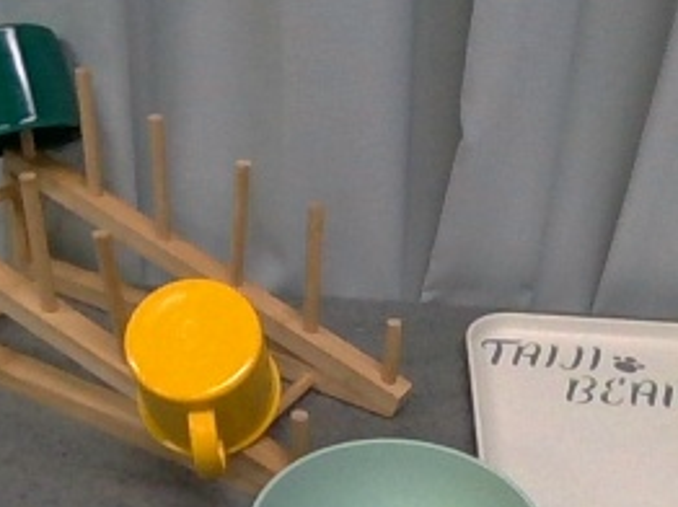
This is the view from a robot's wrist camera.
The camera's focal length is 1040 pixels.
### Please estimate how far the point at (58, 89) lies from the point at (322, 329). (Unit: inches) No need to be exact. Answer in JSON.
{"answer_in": 9}

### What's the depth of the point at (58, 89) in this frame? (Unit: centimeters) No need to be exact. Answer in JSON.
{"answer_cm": 68}

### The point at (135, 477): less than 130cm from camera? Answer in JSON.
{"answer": true}

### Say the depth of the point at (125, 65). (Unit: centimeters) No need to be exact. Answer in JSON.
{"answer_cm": 69}

